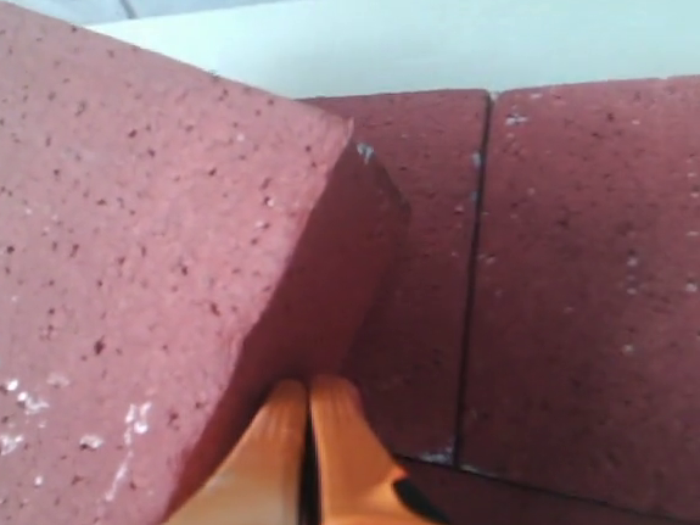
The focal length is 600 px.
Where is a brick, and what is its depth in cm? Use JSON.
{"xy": [587, 395], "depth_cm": 16.0}
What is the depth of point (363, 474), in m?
0.08
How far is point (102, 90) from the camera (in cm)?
12.3
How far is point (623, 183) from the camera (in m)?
0.17
